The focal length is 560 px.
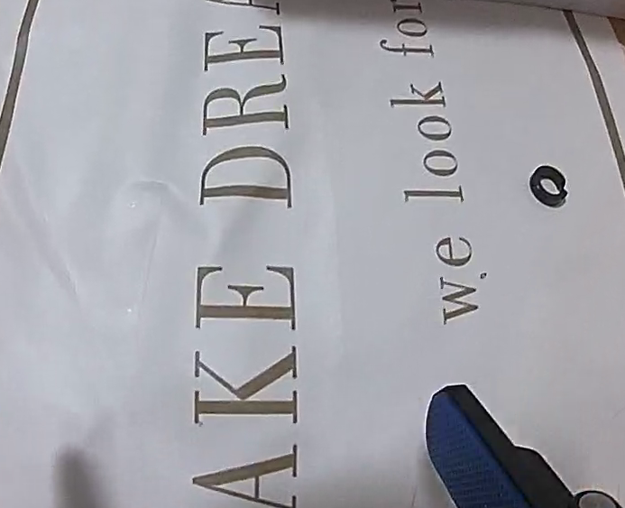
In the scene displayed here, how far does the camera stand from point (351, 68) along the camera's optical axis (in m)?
0.18

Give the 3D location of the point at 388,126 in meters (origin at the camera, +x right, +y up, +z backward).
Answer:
(0.026, 0.041, -0.178)

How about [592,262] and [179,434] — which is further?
[592,262]

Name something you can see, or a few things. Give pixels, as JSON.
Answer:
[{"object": "small black ring", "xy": [549, 189]}]

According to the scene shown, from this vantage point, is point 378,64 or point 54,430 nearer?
point 54,430

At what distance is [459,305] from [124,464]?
10.5cm

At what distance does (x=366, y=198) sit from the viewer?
0.17m

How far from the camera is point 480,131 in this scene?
0.590 ft

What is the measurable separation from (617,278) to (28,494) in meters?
0.20

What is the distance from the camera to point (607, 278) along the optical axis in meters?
0.17

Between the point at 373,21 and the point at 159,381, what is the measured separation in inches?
5.72

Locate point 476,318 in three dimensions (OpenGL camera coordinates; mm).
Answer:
(49, -19, -159)

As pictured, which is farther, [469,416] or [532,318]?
[532,318]

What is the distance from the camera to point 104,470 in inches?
5.42

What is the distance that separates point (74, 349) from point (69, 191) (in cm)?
5.1

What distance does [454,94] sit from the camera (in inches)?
7.24

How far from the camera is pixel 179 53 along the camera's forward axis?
0.18 metres

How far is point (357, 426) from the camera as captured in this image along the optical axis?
148mm
